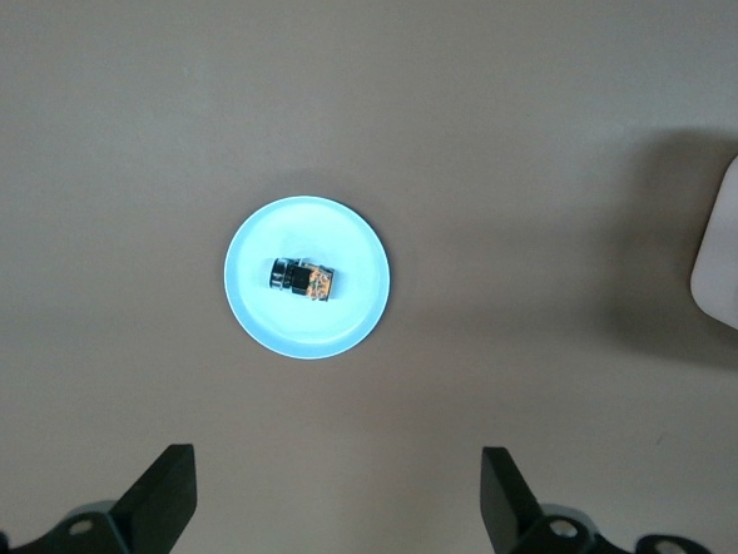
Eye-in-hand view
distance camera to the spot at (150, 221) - 55.5 cm
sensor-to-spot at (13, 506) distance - 63.4 cm
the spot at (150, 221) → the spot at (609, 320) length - 54.2 cm
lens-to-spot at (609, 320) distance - 56.2 cm
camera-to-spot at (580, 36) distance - 50.6 cm
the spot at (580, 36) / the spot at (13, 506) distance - 89.8 cm
